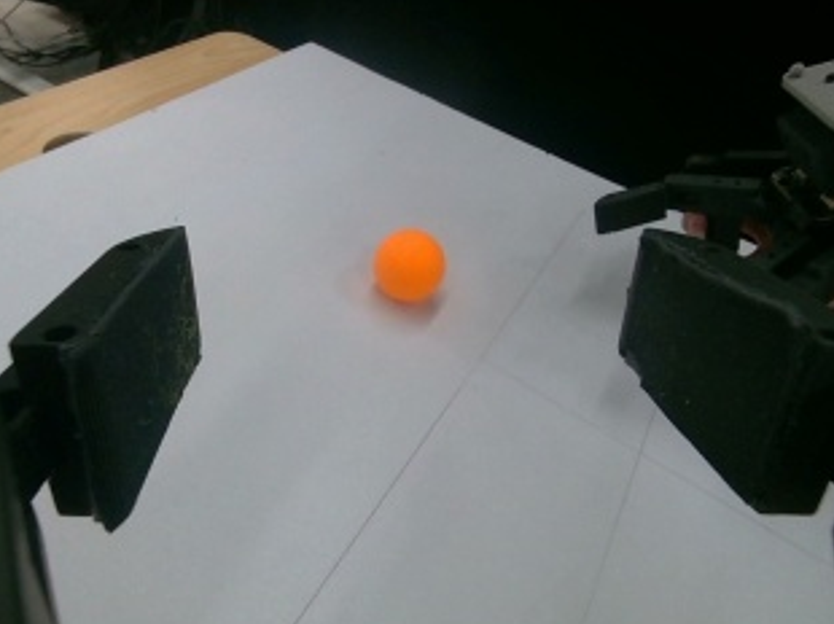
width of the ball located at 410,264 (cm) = 4
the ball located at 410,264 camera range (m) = 0.31
